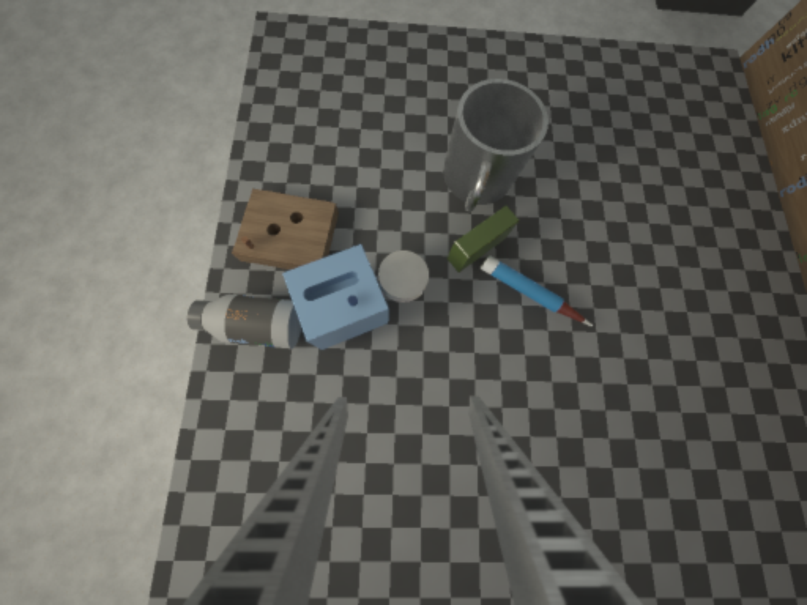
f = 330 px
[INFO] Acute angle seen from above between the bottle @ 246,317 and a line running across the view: 5 degrees
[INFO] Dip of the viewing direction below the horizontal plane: 75 degrees
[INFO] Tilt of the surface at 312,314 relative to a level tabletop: 0 degrees
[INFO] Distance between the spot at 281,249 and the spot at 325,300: 10 cm
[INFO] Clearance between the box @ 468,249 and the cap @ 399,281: 3 cm
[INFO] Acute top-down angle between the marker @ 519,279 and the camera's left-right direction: 32 degrees
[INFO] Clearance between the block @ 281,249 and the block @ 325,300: 1 cm
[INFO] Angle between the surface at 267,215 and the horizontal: 1 degree
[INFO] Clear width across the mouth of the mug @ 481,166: 8 cm
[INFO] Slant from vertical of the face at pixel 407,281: 90 degrees
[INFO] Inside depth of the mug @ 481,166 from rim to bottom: 9 cm
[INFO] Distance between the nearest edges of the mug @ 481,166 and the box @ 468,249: 2 cm
